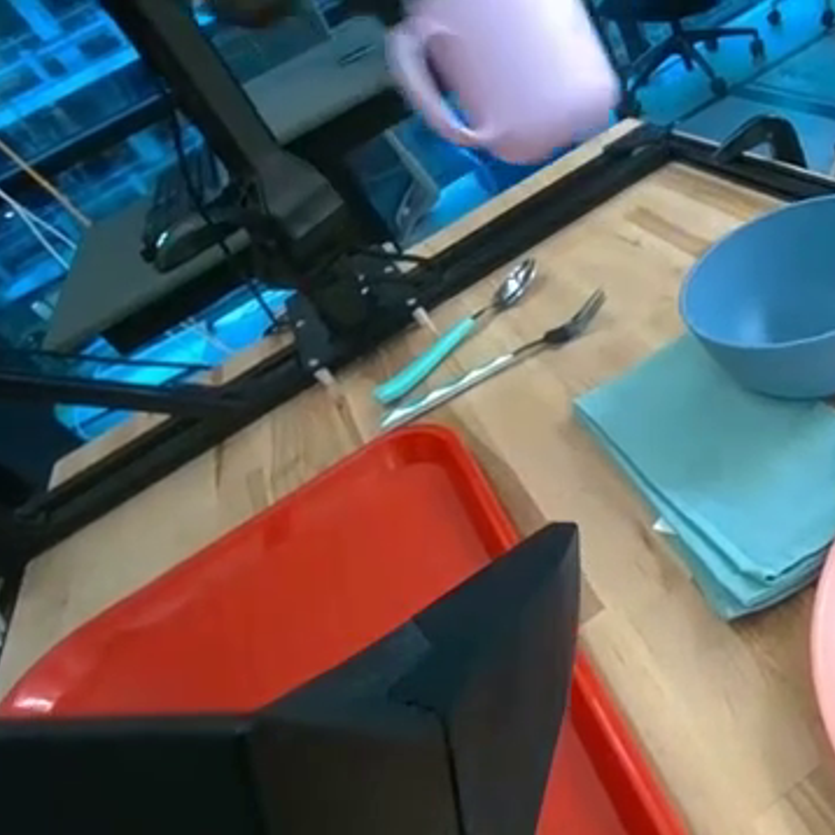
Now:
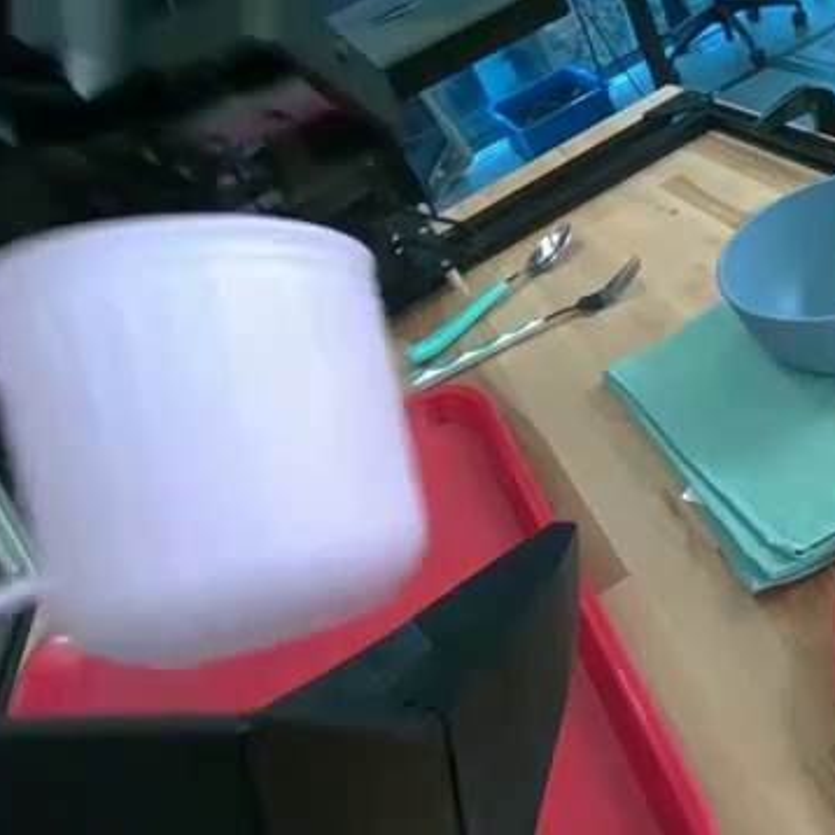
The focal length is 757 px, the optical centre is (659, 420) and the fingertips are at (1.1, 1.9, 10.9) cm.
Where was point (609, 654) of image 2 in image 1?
[586, 689]
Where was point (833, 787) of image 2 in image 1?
[813, 813]
